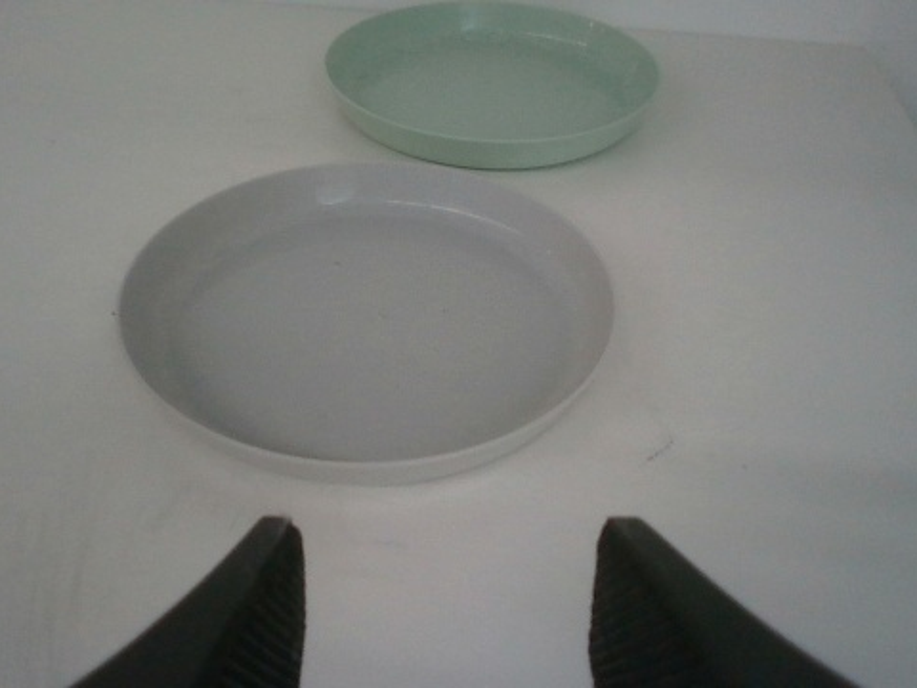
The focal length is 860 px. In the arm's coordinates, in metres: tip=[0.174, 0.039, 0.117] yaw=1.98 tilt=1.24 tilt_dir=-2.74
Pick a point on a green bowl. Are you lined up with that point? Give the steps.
Green bowl: pixel (482, 85)
Spot straight below the gripper: below the image
Offset right in the image ≈ 0.035 m
Offset up in the image ≈ 0.419 m
Image right, in the arm's axes = (cos(yaw), sin(yaw)) = (cos(1.98), sin(1.98)) = (-0.398, 0.917)
Image up, in the arm's axes = (-sin(yaw), cos(yaw)) = (-0.917, -0.398)
Move = offset right · image right + offset up · image up = 0.035 · (-0.398, 0.917) + 0.419 · (-0.917, -0.398) = (-0.398, -0.135) m
Goal = tip + move = (0.174, 0.039) + (-0.398, -0.135) = (-0.224, -0.096) m
Distance to move = √((-0.398)² + (-0.135)²) = 0.420 m
Lined up (within 0.02 m)? 0.420 ≥ 0.02, so no
